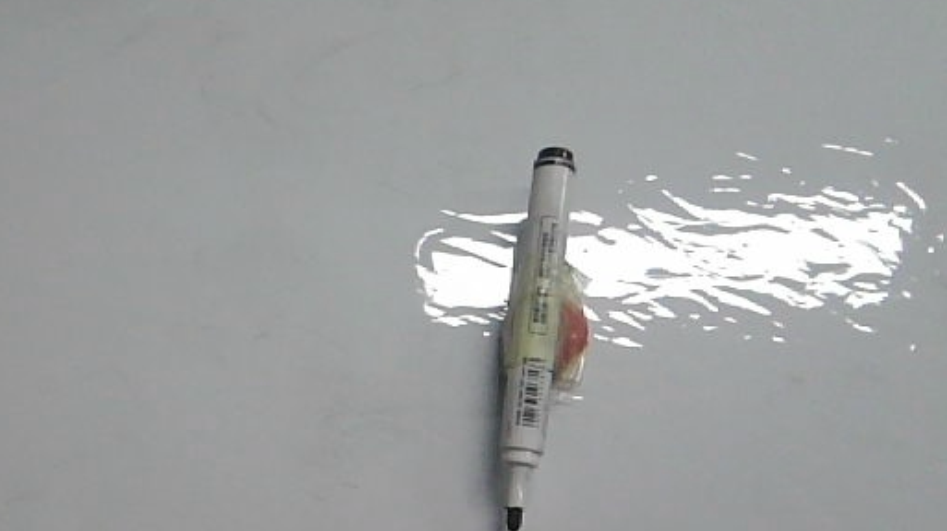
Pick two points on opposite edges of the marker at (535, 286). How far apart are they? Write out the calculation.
Real size ≈ 13.6 cm
Opposite edges: (516, 530), (547, 148)
Size in pixels = √((547 − 516)² + (530 − 148)²) = 383 px
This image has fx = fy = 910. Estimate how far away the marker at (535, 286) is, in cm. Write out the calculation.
Depth = focal length × real size ÷ size in pixels = 910 × 13.6 ÷ 383 = 32.3 cm
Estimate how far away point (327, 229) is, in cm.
35.0
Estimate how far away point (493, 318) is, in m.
0.335
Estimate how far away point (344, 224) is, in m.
0.350
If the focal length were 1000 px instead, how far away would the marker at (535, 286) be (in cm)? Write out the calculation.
Depth = focal length × real size ÷ size in pixels = 1000 × 13.6 ÷ 383 = 35.5 cm
